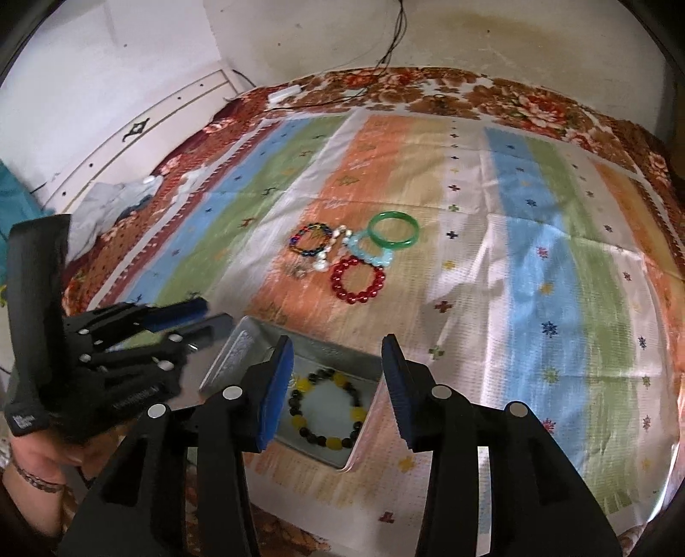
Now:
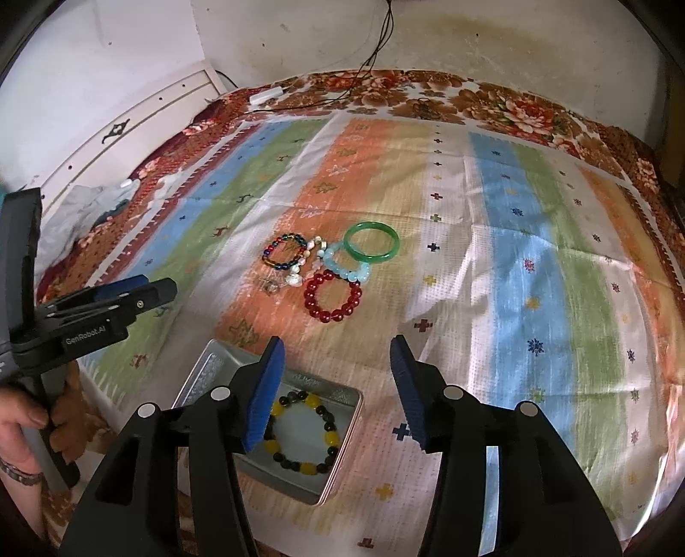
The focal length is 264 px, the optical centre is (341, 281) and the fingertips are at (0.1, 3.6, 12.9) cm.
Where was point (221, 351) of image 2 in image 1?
[253, 329]
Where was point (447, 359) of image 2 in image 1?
[466, 338]
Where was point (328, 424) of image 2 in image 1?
[354, 400]
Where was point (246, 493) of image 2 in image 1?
[270, 470]
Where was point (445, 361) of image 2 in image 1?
[464, 339]
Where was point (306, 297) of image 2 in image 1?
[333, 280]
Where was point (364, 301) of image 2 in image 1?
[387, 284]
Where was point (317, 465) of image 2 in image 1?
[342, 440]
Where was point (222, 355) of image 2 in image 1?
[253, 333]
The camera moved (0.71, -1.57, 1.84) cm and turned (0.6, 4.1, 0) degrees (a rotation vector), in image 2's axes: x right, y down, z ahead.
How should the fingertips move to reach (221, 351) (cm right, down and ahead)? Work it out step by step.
Same point in image 1: (253, 329)
Lens distortion: too large to triangulate
Estimated depth ≈ 21.7 cm
Right of the camera ≈ -10.9 cm
Down from the camera ≈ 6.5 cm
From the fingertips = (right, down, depth) - fingertips = (-10.9, 6.5, 21.7) - (0.1, 3.6, 12.9) = (-11.0, 2.9, 8.8) cm
Between the fingers? no
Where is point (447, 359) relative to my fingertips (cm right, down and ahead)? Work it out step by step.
Same point in image 1: (466, 338)
Lens distortion: too large to triangulate
Estimated depth ≈ 23.7 cm
Right of the camera ≈ 10.5 cm
Down from the camera ≈ 7.7 cm
From the fingertips = (right, down, depth) - fingertips = (10.5, 7.7, 23.7) - (0.1, 3.6, 12.9) = (10.4, 4.1, 10.8) cm
Between the fingers? no
